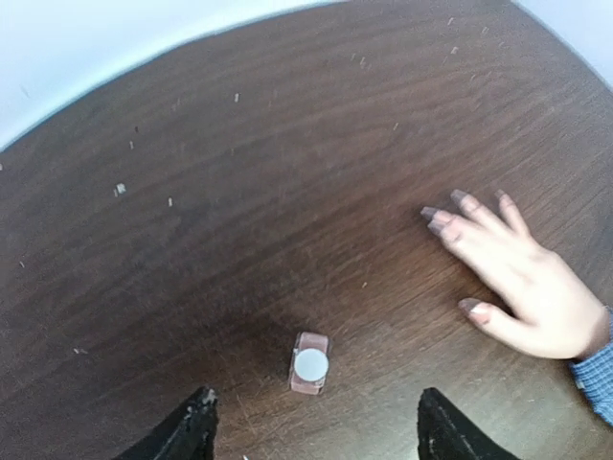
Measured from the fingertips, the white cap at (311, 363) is 0.07 meters away.
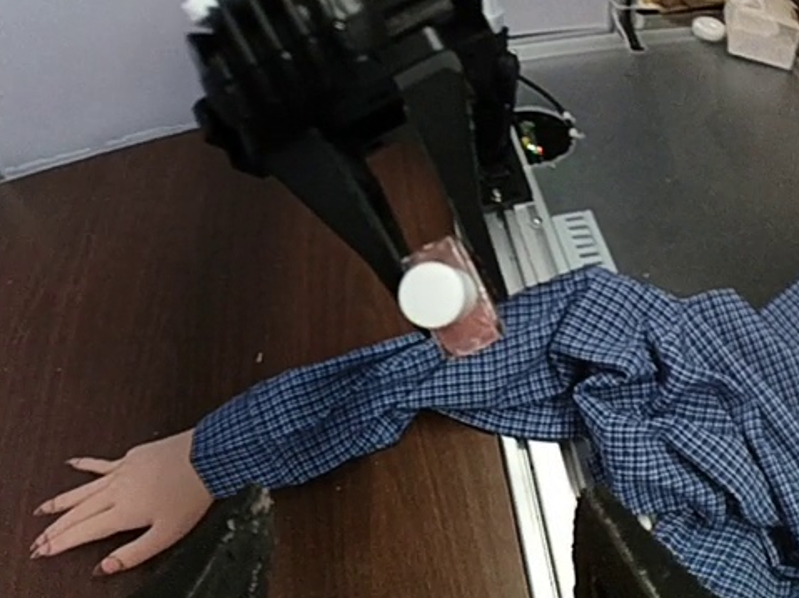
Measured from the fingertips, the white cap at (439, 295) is 0.05 meters away.
